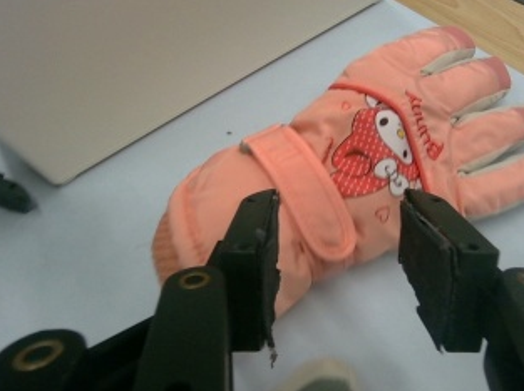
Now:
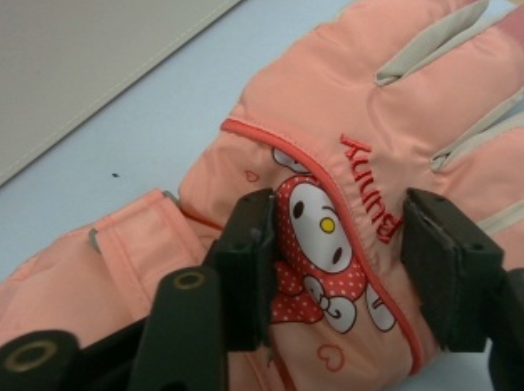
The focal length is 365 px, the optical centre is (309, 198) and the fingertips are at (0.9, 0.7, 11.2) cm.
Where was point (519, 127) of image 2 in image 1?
[497, 112]
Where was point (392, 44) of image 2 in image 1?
[429, 57]
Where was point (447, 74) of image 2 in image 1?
[456, 76]
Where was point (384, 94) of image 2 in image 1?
[424, 80]
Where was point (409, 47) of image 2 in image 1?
[437, 60]
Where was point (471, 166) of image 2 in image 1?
[473, 126]
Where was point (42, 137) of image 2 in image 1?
[183, 103]
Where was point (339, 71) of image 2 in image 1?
[401, 64]
